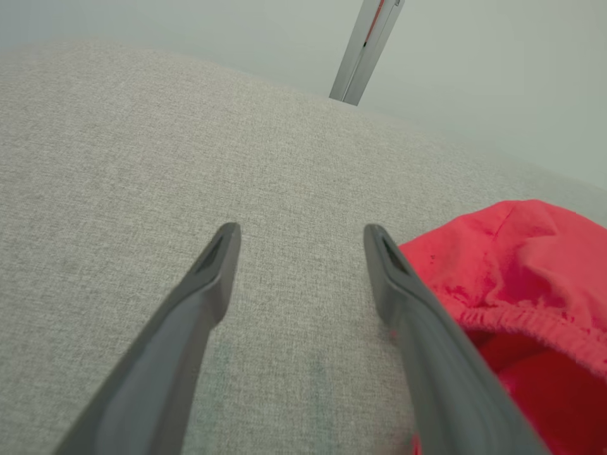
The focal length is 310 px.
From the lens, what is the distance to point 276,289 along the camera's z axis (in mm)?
175

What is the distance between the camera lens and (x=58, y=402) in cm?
11.7

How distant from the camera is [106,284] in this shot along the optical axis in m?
0.148

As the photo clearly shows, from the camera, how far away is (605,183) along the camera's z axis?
2.822 feet

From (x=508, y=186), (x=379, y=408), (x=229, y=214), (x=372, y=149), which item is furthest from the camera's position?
(x=508, y=186)

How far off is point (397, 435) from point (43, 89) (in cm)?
35.0

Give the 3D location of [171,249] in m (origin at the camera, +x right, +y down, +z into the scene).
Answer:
(-0.074, 0.012, 0.170)

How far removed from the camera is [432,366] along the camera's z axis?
64 millimetres

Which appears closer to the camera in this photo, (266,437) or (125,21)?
(266,437)

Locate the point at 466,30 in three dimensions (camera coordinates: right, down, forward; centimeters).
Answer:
(33.2, -40.1, 60.7)

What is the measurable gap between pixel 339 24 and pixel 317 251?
1.952ft

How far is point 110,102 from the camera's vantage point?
0.247 m

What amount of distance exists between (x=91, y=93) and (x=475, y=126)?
0.797 m

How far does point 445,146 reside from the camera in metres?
0.390

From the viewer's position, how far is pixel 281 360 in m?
0.152

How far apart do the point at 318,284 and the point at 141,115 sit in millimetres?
198

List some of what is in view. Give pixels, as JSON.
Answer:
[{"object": "shorts", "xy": [552, 285]}]

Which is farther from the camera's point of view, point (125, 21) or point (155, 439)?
point (125, 21)
